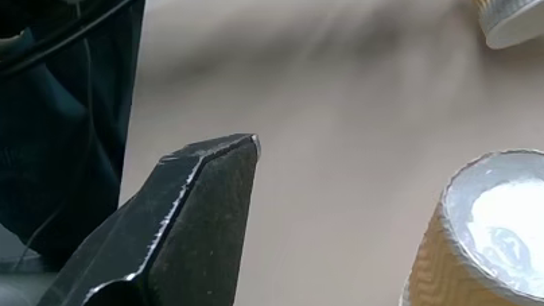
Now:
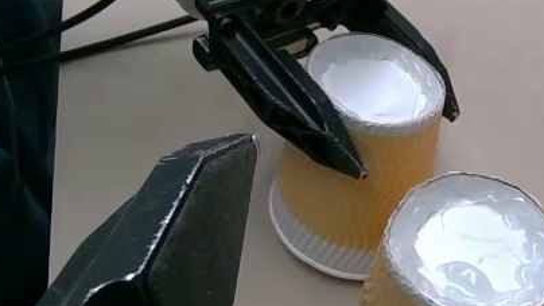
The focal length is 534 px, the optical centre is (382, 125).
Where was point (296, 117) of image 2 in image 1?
moved
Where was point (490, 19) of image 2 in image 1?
out of view
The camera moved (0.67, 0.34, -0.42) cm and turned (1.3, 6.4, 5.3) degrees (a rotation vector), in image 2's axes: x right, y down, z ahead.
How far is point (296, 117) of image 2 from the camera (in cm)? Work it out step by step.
Match in image 1: it moved, so can't triangulate
Depth by eye ≈ 18.4 cm
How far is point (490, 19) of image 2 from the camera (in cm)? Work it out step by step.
Match in image 1: out of view, so can't triangulate
Depth by eye ≈ 38.6 cm
